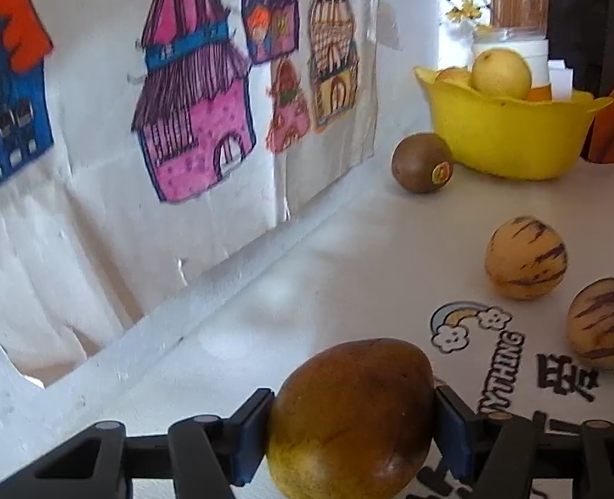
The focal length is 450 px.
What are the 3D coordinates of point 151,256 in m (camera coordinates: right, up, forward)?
(-0.073, -0.002, 0.201)

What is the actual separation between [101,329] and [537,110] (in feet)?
1.25

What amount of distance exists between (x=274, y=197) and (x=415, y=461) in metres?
0.19

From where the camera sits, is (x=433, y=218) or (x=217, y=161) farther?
(x=433, y=218)

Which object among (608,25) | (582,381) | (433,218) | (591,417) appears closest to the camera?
(591,417)

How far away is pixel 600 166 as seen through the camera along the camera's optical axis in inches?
19.34

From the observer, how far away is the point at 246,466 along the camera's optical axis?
0.339 ft

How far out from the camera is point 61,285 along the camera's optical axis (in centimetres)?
15.8

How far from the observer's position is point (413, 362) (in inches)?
5.18

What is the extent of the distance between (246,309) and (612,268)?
272mm

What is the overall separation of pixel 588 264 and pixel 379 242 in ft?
0.54

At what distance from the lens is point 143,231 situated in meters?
0.20

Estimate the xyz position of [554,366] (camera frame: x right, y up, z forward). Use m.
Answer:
(0.133, -0.062, 0.210)

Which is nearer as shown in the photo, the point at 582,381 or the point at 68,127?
the point at 68,127

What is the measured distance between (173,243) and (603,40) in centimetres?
77.0

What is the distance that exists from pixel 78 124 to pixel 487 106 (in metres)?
0.35

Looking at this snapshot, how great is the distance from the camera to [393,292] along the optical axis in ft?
0.92

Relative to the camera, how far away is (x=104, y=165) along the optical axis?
7.02 inches

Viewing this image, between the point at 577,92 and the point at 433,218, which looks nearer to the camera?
the point at 433,218

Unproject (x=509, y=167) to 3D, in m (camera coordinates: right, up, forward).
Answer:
(0.202, 0.086, 0.418)

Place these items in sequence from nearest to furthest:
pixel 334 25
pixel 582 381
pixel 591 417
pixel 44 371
pixel 44 371 < pixel 591 417 < pixel 582 381 < pixel 334 25

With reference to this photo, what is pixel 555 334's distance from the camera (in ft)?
0.77

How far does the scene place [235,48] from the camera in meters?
0.22
